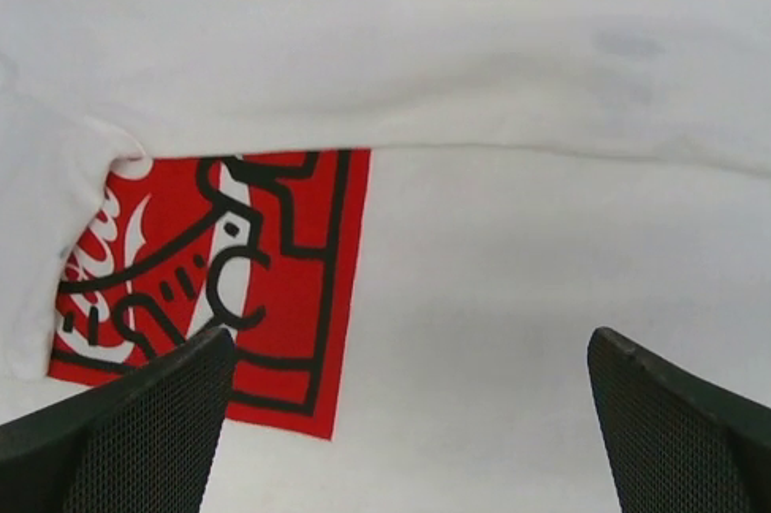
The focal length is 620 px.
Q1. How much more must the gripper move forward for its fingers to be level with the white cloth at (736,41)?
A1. Looks like 0.163 metres.

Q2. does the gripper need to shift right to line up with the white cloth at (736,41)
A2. yes

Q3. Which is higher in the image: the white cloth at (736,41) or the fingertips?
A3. The white cloth at (736,41) is higher in the image.

